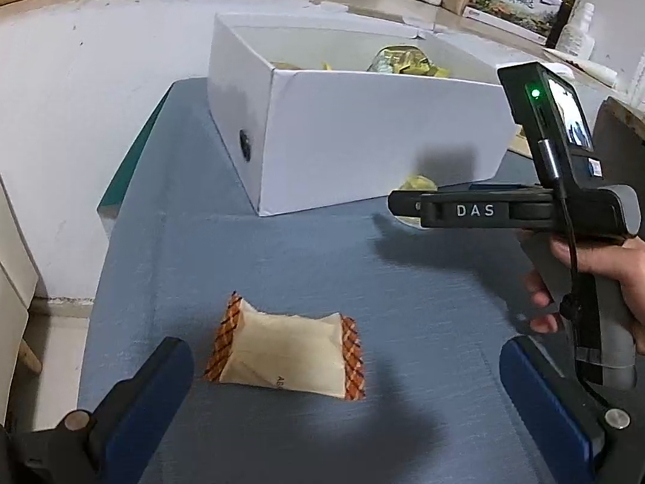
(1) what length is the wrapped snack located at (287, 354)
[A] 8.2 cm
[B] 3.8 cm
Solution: [A] 8.2 cm
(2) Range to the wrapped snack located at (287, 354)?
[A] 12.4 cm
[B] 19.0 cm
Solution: [B] 19.0 cm
